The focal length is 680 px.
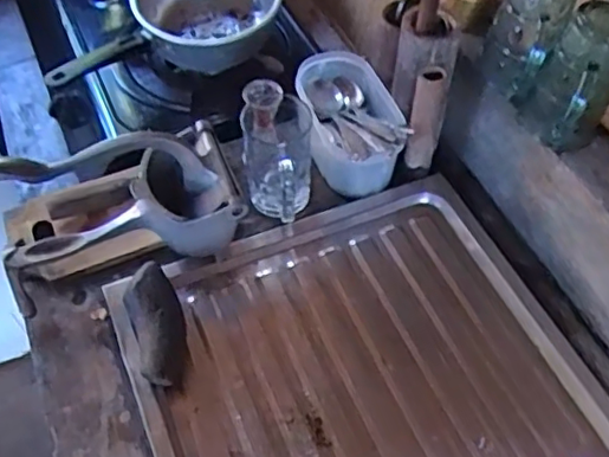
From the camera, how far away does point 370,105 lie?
2.645 ft

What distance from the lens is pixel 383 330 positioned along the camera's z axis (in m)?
0.70

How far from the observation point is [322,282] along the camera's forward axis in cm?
73.1

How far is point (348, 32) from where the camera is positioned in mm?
1084

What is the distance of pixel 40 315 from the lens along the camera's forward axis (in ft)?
2.27

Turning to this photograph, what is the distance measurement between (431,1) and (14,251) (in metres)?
0.48

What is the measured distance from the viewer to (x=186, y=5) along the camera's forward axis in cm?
95.5

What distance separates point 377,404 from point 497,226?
0.847 feet

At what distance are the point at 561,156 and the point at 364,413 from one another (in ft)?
1.02

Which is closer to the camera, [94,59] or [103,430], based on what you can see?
[103,430]

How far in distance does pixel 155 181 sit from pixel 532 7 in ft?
1.38

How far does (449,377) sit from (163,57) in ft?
1.76

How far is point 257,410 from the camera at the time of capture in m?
0.64

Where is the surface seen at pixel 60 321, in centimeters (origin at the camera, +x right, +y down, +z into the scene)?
(-24.8, 9.4, 68.9)

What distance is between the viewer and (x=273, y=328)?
0.69 metres

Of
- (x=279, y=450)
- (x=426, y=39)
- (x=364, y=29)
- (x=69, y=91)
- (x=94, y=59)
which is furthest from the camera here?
(x=364, y=29)

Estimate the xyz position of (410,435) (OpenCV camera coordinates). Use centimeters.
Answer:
(9.4, 18.3, 61.9)

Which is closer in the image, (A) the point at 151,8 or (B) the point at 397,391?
(B) the point at 397,391

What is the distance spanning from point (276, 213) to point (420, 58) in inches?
9.16

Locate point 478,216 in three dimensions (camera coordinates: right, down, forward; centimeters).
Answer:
(19.6, -1.4, 78.0)

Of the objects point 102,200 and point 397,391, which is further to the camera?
point 102,200

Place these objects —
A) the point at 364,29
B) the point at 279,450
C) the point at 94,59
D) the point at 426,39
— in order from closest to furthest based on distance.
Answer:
the point at 279,450, the point at 426,39, the point at 94,59, the point at 364,29

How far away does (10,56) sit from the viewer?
1.12 metres
